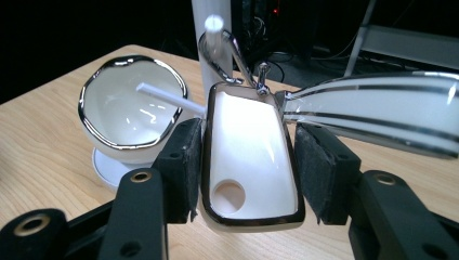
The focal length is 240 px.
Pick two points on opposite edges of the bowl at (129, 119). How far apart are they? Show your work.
Actual size ~ 12.7 cm
Opposite edges: (95, 148), (169, 66)
Apparent size = sqrt((169 - 95)**2 + (148 - 66)**2) = 110 px
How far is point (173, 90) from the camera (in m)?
0.30
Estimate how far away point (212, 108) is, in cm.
11.5
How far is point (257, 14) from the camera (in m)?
1.71
